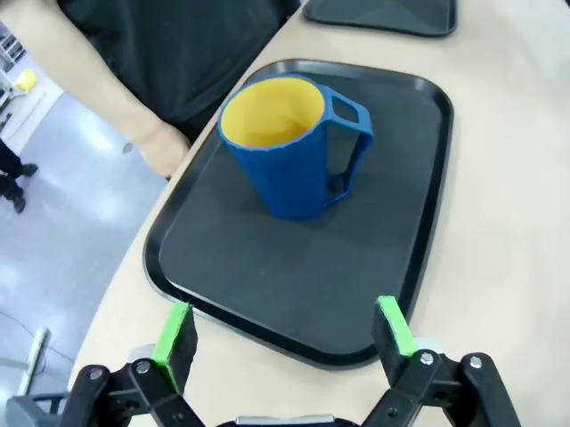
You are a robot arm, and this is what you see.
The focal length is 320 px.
- Distance, pixel (156, 240) to the blue mug seen at (294, 151)? Give it in mm. A rough figure will do.
- 191 mm
- Which is farther out, the blue mug seen at (294, 151) or pixel (511, 247)?
- pixel (511, 247)
- What depth does the camera see pixel (41, 40) at? Give it in mm. A rough figure will do.
- 275 mm
- How far apart, point to point, are pixel (441, 272) and pixel (41, 40)? Give it in mm. A rough figure will do.
- 517 mm
- Looking at this photo, would you say pixel (156, 240) is nearer to the camera than pixel (305, 60)?
- yes
- Compared with pixel (271, 217), is pixel (441, 272) closer to the camera?
- yes
